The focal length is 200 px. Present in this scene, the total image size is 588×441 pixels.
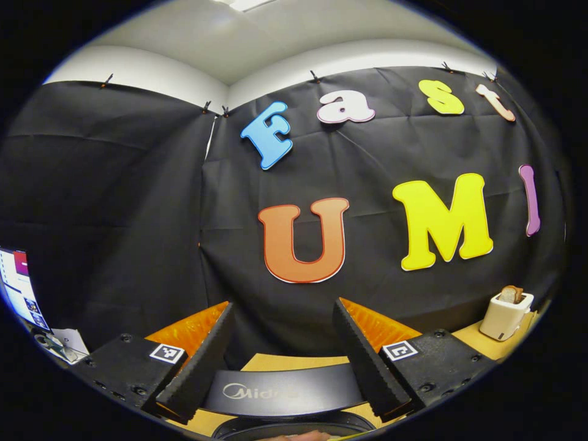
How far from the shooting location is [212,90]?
2.982ft

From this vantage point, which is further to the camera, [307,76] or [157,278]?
[307,76]

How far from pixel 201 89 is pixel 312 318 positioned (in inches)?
56.98

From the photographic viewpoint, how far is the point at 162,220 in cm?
58.6

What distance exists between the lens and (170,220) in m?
0.61

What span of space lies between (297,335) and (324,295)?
0.609 feet

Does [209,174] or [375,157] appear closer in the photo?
[375,157]

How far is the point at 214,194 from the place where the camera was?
71.3cm

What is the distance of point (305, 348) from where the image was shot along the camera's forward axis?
1.696 feet

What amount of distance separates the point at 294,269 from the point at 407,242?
1.138 feet

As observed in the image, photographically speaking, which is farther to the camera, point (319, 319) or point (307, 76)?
point (307, 76)

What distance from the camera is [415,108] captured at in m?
0.48

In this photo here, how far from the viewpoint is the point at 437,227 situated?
44.6 cm

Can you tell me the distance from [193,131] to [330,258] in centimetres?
85.4

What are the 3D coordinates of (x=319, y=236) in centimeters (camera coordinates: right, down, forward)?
(7.7, 5.3, 57.8)

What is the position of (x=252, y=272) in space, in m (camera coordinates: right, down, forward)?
(-0.134, 0.190, 0.596)

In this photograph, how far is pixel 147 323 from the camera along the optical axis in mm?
432

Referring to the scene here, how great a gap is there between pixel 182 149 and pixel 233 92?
0.64m

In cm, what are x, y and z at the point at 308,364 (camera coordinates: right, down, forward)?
(5.5, 55.1, 48.3)

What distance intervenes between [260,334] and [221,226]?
462 mm

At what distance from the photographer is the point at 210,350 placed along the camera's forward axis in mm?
74
